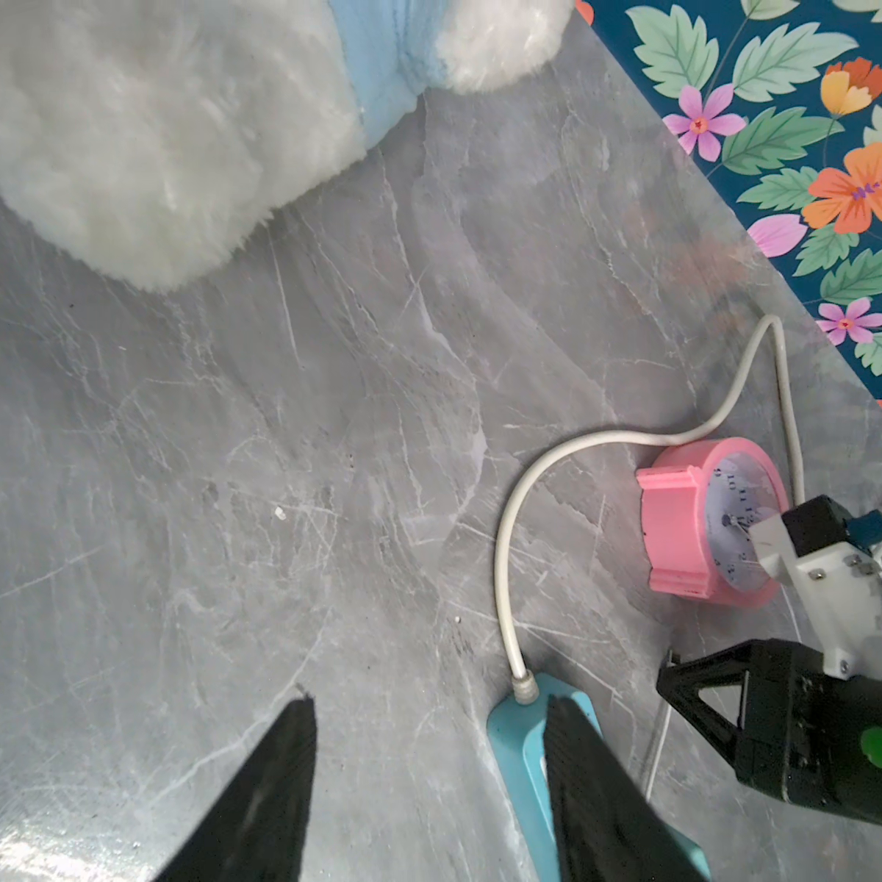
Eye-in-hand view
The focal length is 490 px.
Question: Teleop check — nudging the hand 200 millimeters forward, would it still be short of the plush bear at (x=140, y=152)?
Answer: no

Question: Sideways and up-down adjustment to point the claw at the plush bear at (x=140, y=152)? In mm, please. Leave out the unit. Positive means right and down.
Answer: [-75, -93]

